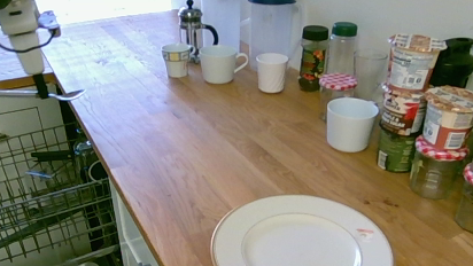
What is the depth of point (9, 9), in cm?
82.7
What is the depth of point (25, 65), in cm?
84.5
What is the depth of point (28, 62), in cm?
84.4
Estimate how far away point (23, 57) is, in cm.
83.6
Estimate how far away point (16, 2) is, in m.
0.827
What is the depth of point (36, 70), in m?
0.859
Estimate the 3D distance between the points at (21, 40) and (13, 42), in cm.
1.5
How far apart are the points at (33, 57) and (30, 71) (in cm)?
2.9
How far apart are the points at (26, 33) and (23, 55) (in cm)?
4.1
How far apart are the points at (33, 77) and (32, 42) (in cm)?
13.0
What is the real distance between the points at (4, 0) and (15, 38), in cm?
8.5
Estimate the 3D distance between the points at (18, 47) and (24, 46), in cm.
1.0
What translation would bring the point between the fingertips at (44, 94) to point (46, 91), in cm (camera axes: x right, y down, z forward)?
1.1, -0.5, -1.4
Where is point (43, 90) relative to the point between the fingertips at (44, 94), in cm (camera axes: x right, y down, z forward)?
0.6, -0.7, -1.9
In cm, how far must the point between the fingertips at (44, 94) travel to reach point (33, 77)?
5.7
